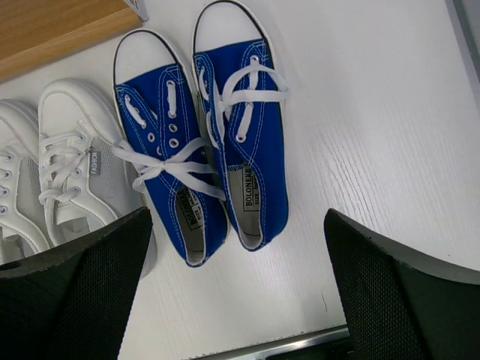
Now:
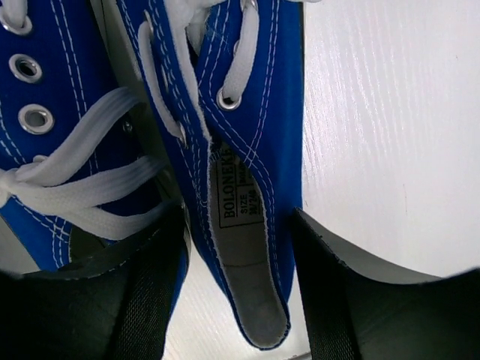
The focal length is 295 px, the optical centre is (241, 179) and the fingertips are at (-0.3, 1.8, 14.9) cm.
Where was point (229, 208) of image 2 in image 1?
[248, 200]
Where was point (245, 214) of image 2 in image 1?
[257, 204]
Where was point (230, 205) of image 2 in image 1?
[249, 199]
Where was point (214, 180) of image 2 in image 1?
[241, 182]
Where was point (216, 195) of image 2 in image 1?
[241, 192]
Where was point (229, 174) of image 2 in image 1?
[249, 182]
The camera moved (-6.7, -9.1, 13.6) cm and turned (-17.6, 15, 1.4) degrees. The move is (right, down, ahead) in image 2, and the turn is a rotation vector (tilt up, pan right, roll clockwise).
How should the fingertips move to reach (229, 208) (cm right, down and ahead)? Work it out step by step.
In image 1: (248, 200)
Lens distortion: small
With the camera's turn undone = (248, 200) rotated by (17.6, -15, -1.4) degrees = (167, 108)
Shift in y = 108 - 208 = -100 px
Pixels from centre = 108 - 179 = -71 px
Depth = (focal length × move down - pixels from centre × move ahead) / shift = (295 × (-9.1) - (-71) × 13.6) / (-100) = (-2684.5 - (-965.6)) / (-100) = -1718.9 / (-100) = 17.2 cm
Right of the camera = (x - centre x) × depth / focal length = (229 - 241) × 17.2 / 295 = -0.7 cm
Down from the camera = (y - centre y) × depth / focal length = (208 - 179) × 17.2 / 295 = 1.7 cm
Offset = (right, down, depth) - fingertips = (-0.7, 1.7, 17.2) - (-0.3, 1.8, 14.9) = (-0.4, -0.1, 2.3) cm
Would closing now pinch that exact spot? maybe
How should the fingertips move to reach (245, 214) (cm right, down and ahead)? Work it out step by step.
In image 1: (257, 204)
Lens distortion: small
With the camera's turn undone = (257, 204) rotated by (17.6, -15, -1.4) degrees = (177, 112)
Shift in y = 112 - 214 = -102 px
Pixels from centre = 112 - 179 = -67 px
Depth = (focal length × move down - pixels from centre × move ahead) / shift = (295 × (-9.1) - (-67) × 13.6) / (-102) = (-2684.5 - (-911.2)) / (-102) = -1773.3 / (-102) = 17.4 cm
Right of the camera = (x - centre x) × depth / focal length = (245 - 241) × 17.4 / 295 = 0.2 cm
Down from the camera = (y - centre y) × depth / focal length = (214 - 179) × 17.4 / 295 = 2.1 cm
Offset = (right, down, depth) - fingertips = (0.2, 2.1, 17.4) - (-0.3, 1.8, 14.9) = (0.5, 0.3, 2.5) cm
Would closing now pinch that exact spot? no
